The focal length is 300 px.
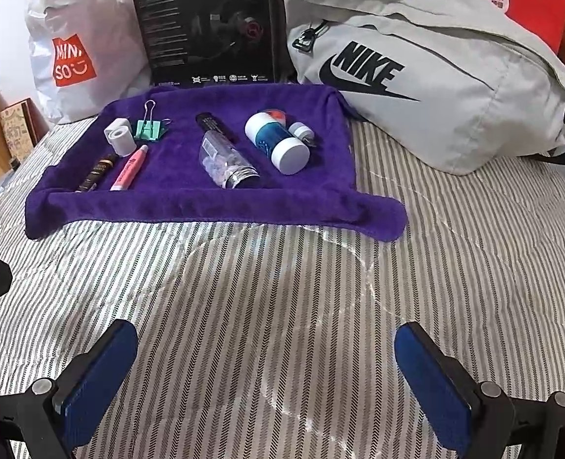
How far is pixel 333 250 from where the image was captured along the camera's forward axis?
0.25 meters

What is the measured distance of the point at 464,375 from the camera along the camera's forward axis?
7.0 cm

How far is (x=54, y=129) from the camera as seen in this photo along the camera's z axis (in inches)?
17.09

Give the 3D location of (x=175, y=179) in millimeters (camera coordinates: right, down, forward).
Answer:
(-113, -53, 304)

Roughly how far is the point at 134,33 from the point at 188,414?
520mm

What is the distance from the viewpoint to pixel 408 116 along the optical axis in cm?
29.2

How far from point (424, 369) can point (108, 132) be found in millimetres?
420

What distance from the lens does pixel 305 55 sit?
374mm

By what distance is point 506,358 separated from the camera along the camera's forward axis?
0.575 feet

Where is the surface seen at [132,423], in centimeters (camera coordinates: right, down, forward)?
(-10.2, 13.5, 15.9)

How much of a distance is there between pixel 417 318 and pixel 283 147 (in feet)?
0.62

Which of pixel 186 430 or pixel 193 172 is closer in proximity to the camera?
pixel 186 430

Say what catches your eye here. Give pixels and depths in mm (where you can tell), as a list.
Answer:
- black pen-like stick (214,126)
- purple towel (181,204): 251 mm
- white-and-teal bottle (274,141): 284 mm
- grey Nike bag (431,68): 246 mm
- green binder clip (151,128): 348 mm
- white tape roll (120,137): 320 mm

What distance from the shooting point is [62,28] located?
0.27 meters

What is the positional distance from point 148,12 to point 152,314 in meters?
0.43

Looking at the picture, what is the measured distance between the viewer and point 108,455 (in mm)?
140

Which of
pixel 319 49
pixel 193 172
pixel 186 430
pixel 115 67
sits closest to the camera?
pixel 186 430
